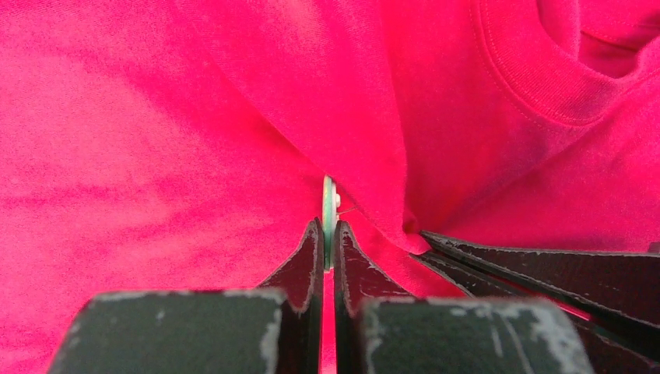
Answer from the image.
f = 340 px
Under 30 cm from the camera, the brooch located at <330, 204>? Yes.
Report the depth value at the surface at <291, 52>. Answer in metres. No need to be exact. 0.13 m.
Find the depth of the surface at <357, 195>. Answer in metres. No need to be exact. 0.14 m.
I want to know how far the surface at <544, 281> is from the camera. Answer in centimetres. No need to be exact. 11 cm.
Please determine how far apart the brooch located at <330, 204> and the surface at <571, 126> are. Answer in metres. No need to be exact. 0.12 m.
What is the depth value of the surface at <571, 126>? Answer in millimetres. 152 mm.
